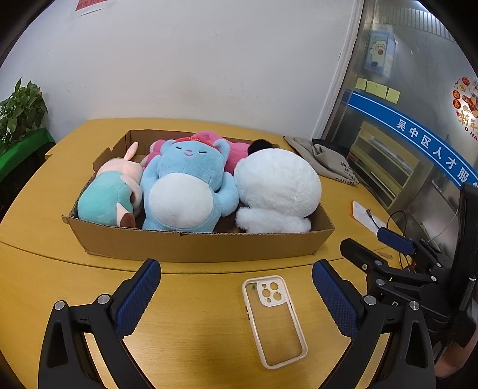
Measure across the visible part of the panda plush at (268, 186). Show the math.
Real size ~ 14.6 cm
Endpoints: (236, 186), (321, 186)
Size in pixels = 321 - 236 = 85 px
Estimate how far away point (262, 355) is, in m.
0.189
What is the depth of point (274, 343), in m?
0.205
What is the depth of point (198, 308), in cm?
22.7
